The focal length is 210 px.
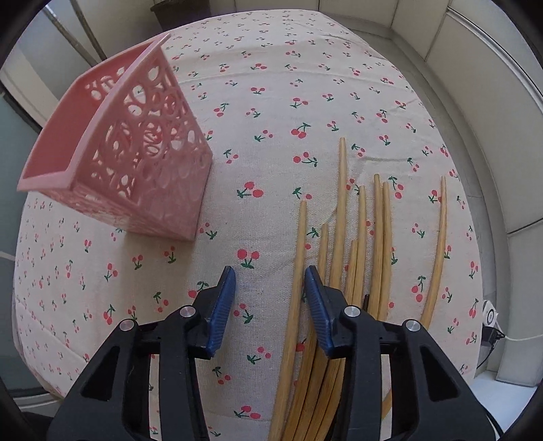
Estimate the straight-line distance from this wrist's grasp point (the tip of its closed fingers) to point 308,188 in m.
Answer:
0.06

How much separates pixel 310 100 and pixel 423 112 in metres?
0.14

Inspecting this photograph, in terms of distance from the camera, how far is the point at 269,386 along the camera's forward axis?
0.10 meters

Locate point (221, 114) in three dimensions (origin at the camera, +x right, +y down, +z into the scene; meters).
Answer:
(-0.044, -0.095, 0.164)

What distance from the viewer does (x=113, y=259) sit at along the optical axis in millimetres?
130

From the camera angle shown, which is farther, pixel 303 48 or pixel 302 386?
pixel 303 48

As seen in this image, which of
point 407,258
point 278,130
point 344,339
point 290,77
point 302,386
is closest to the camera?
point 344,339

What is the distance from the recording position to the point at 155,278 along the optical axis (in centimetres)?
12.6

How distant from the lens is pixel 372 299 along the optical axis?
0.11 m

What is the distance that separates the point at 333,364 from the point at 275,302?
56 millimetres

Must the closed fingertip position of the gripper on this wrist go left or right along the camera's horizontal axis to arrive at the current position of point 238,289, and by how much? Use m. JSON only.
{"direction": "left", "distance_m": 0.020}

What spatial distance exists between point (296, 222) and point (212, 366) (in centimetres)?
11.0

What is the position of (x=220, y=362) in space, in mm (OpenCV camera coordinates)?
(-32, 89, 108)

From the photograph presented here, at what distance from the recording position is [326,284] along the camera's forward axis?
12.2cm

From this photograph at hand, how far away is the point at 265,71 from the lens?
0.18 meters

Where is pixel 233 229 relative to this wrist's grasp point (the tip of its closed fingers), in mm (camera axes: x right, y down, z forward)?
(-24, -30, 3)

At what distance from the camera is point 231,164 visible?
0.485 ft

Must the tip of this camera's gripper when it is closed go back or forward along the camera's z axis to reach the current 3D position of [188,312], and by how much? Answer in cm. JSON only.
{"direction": "back", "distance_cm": 5.5}

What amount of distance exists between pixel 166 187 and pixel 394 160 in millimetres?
164

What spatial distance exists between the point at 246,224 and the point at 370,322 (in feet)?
0.31

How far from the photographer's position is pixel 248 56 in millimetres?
189

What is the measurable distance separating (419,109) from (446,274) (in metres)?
0.18

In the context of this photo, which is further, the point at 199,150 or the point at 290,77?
the point at 290,77

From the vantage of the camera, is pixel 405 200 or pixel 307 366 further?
pixel 405 200

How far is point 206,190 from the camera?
0.14 meters

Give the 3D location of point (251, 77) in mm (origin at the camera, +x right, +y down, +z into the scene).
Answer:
(-21, -149, 179)

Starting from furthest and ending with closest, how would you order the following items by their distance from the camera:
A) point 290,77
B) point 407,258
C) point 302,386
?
point 290,77, point 407,258, point 302,386
